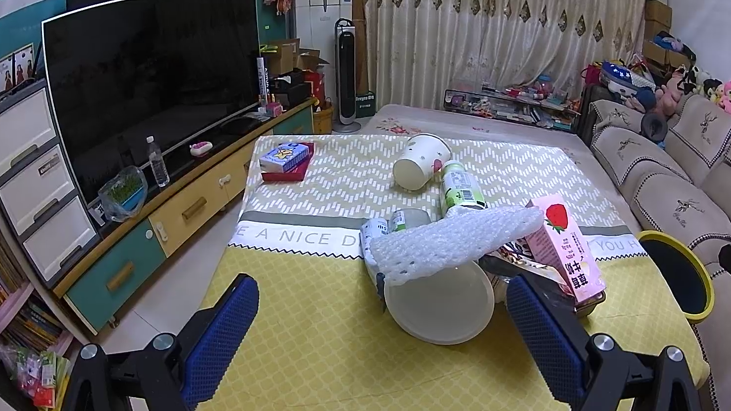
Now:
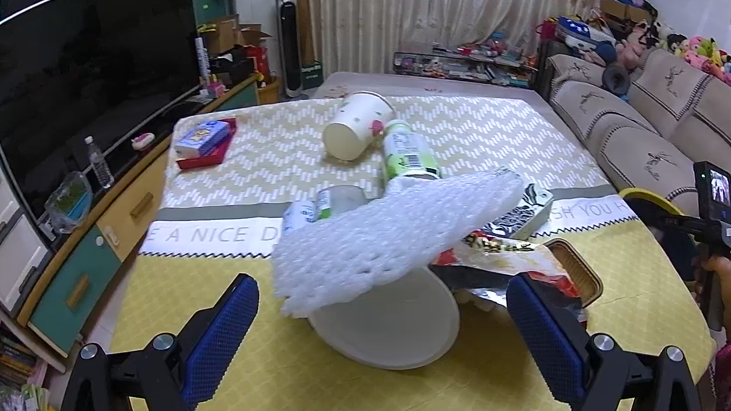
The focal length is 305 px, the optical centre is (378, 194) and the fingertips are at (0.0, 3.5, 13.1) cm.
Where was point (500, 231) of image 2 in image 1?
[527, 252]
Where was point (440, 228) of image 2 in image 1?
[488, 236]
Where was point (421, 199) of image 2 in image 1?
[475, 220]
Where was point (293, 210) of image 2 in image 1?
[370, 224]
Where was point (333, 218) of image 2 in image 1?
[413, 228]
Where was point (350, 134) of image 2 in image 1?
[417, 169]
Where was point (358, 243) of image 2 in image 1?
[436, 242]
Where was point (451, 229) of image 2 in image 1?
[495, 237]
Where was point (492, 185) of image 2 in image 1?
[522, 214]
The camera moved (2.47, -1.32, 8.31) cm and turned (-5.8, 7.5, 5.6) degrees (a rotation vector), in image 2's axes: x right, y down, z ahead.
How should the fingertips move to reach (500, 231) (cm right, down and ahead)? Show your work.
Same point in image 1: (527, 252)
Lens distortion: too large to triangulate
Depth by eye ≈ 23.9 cm
Right of the camera ≈ 10.3 cm
Down from the camera ≈ 3.0 cm
From the fingertips = (right, down, depth) − fingertips = (10.3, 3.0, 23.9) − (0.0, 3.5, 13.1) = (10.3, -0.5, 10.8) cm
Between the fingers? no
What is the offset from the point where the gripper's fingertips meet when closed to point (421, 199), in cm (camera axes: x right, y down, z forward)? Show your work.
Same point in image 1: (475, 220)
Lens distortion: small
Without the rotation = (475, 220) rotated by (5.8, -7.5, -5.6) degrees = (433, 181)
Shift in y = 181 − 199 = -18 px
Pixels from centre = 181 − 194 = -13 px
Depth = (focal length × move down − pixels from centre × move ahead) ÷ shift = (305 × (-1.32) − (-13) × 8.31) ÷ (-18) = (-402.6 − (-108.03)) ÷ (-18) = -294.57 ÷ (-18) = 16.4 cm
Right of the camera = (x − centre x) × depth ÷ focal length = (421 − 378) × 16.4 ÷ 305 = 2.3 cm
Down from the camera = (y − centre y) × depth ÷ focal length = (199 − 194) × 16.4 ÷ 305 = 0.3 cm
From the fingertips = (right, down, depth) − fingertips = (2.3, 0.3, 16.4) − (0.0, 3.5, 13.1) = (2.3, -3.2, 3.3) cm
Between the fingers? no
